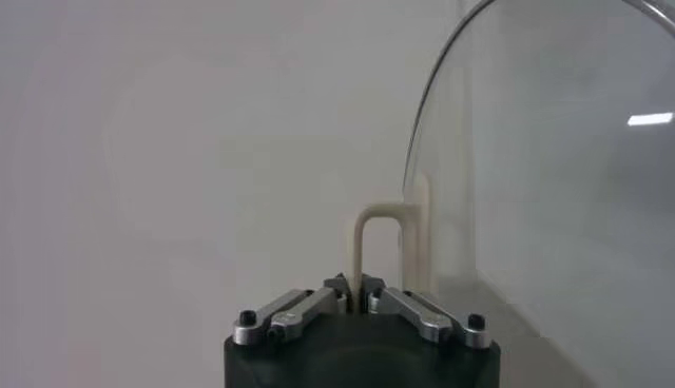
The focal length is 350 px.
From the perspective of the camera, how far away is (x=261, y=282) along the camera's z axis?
60.7cm

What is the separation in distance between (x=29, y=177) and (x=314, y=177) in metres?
0.492

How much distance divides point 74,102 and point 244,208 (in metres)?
0.329

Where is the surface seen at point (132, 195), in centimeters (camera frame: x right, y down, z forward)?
(-35.6, 0.0, 59.3)

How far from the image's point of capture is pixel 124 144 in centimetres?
57.9

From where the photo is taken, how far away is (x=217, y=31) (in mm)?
547

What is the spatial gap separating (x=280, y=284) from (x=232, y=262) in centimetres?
9.1

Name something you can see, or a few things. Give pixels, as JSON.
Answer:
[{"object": "cover", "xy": [559, 179]}]

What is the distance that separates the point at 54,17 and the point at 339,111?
1.570 ft

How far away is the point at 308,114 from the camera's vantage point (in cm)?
56.2

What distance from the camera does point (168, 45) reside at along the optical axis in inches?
21.79

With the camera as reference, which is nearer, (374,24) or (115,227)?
(374,24)

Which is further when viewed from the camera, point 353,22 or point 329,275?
point 329,275

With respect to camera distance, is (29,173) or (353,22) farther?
(29,173)

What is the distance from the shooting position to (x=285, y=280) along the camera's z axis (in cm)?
60.5

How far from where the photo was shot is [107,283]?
619 mm

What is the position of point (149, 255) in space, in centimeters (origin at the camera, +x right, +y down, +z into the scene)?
(-33.5, 10.6, 60.8)

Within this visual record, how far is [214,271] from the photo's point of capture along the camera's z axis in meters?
0.608
